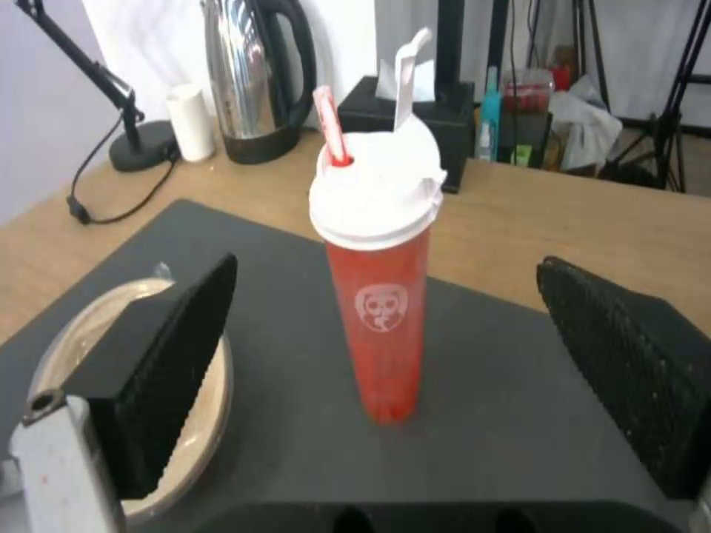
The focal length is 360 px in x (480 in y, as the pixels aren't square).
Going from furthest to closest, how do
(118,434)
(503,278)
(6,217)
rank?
(6,217)
(503,278)
(118,434)

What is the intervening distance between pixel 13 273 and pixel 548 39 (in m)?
2.644

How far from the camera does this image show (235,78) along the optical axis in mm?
613

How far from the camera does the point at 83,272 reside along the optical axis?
1.716 ft

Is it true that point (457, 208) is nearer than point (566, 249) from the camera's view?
No

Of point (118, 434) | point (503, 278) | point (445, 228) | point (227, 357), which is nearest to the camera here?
point (118, 434)

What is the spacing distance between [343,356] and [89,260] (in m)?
0.430

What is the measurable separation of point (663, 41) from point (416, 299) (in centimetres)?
265.0

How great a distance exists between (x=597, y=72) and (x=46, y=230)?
8.889 ft

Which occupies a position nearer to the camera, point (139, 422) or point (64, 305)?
point (139, 422)

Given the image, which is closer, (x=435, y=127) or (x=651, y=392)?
(x=651, y=392)

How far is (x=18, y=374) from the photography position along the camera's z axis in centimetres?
41.0

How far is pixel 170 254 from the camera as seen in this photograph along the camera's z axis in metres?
0.530

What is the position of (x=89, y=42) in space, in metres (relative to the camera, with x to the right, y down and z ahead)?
(-0.705, -0.435, 0.942)

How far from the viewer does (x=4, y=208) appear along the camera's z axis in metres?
0.919

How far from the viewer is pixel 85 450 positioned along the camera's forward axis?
60 millimetres

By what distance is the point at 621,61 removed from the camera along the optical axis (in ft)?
7.162

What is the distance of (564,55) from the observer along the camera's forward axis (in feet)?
7.448

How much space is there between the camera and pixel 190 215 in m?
0.593

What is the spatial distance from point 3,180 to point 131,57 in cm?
39.2

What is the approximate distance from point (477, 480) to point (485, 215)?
309 mm

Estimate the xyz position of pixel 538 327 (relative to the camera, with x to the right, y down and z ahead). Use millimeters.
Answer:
(196, 53, 385)

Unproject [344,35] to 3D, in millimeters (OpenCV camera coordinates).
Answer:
(-22, -302, 636)
